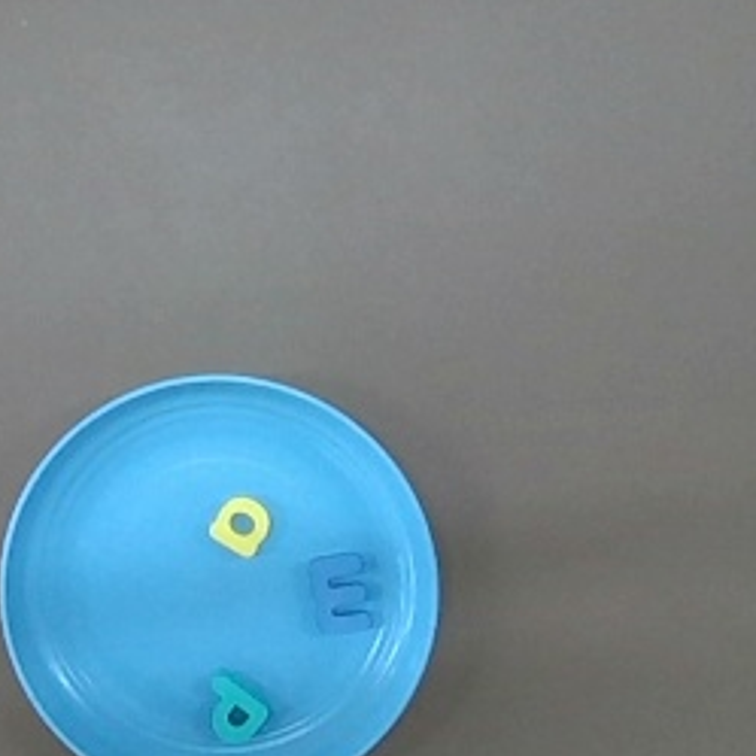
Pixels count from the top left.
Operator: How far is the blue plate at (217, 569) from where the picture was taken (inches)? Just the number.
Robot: 21.6
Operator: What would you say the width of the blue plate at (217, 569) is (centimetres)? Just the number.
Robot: 19.7
